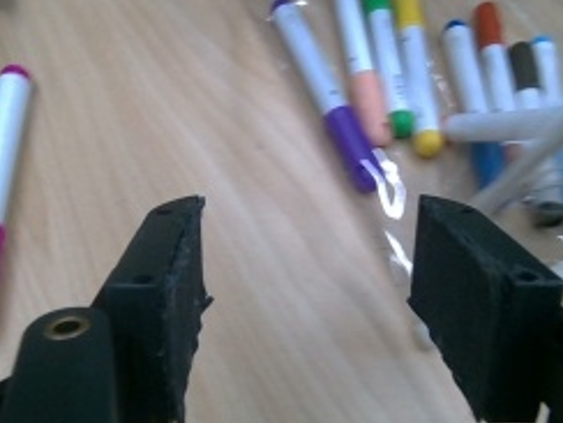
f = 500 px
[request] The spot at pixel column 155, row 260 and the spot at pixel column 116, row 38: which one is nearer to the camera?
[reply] spot at pixel column 155, row 260
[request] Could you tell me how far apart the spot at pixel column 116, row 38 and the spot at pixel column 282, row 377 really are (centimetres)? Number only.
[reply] 20.3
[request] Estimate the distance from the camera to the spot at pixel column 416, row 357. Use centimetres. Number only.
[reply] 22.1
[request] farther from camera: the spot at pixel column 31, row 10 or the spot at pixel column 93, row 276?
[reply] spot at pixel column 31, row 10
